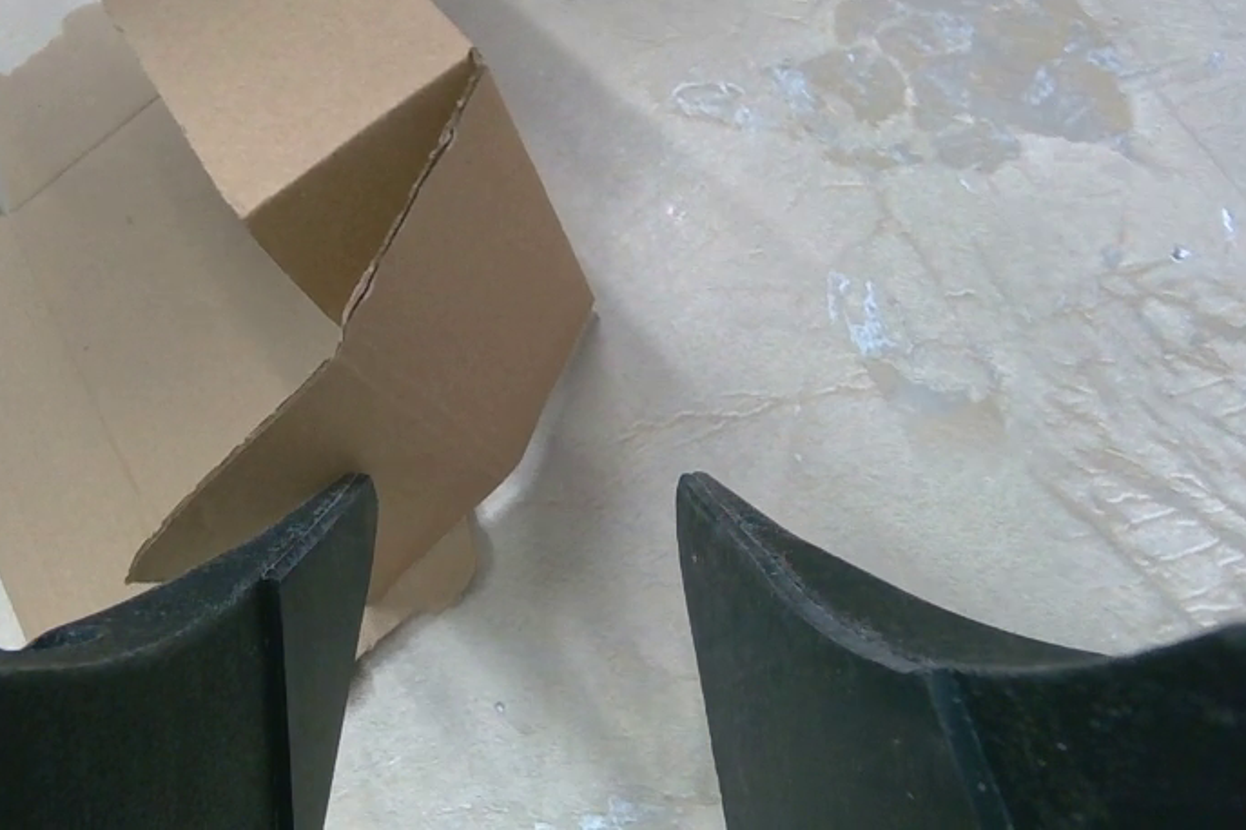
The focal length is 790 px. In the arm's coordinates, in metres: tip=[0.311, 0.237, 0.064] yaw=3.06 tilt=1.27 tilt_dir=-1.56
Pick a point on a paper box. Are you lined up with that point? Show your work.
Paper box: at (173, 368)
Going straight down, the gripper lands at: (582, 539)
Error right in the image ~ -0.128 m
Error up in the image ~ 0.060 m
Image right, in the arm's axes = (cos(yaw), sin(yaw)) = (cos(3.06), sin(3.06)) = (-0.997, 0.082)
Image up, in the arm's axes = (-sin(yaw), cos(yaw)) = (-0.082, -0.997)
Move = error right * image right + error up * image up = -0.128 * (-0.997, 0.082) + 0.060 * (-0.082, -0.997) = (0.123, -0.070) m
New position = tip + move = (0.311, 0.237) + (0.123, -0.070) = (0.434, 0.167) m
Length of the move = sqrt(0.123**2 + (-0.070)**2) = 0.142 m
Lined up (within 0.02 m)? 0.142 >= 0.02, so no
